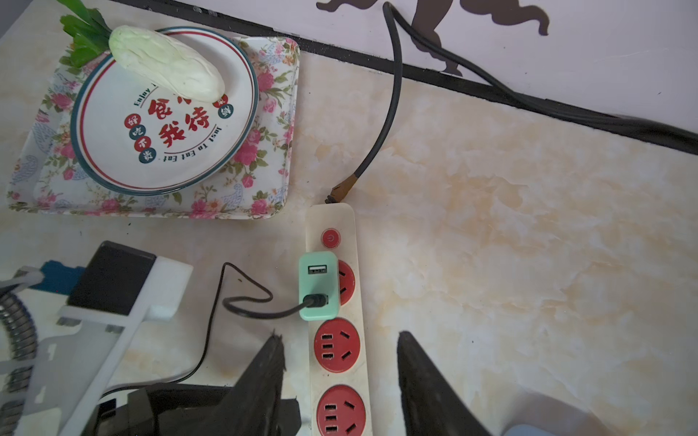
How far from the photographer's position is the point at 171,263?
0.143 meters

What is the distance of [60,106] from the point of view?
295 millimetres

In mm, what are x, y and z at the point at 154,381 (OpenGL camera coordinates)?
(-166, -144, -220)

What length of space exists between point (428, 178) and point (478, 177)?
0.179ft

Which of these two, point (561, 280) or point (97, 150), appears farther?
point (97, 150)

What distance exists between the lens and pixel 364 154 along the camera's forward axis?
27.6 centimetres

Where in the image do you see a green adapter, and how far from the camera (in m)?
(319, 287), 0.161 m

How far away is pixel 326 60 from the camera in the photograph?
1.018 ft

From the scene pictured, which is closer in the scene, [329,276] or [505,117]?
[329,276]

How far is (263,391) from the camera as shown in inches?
3.01

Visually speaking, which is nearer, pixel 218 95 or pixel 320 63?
pixel 218 95

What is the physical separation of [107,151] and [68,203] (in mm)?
68

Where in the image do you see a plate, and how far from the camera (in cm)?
(114, 152), 26.6 cm

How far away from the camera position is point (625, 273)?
0.777 ft

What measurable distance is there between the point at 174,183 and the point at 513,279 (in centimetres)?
34.6

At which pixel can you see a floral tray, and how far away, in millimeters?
(263, 181), 266 millimeters

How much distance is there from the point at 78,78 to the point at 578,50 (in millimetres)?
597

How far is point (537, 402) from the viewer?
0.210m

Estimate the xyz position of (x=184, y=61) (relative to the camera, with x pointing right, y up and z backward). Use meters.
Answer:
(-0.159, 0.142, -0.252)

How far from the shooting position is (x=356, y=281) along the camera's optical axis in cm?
21.3
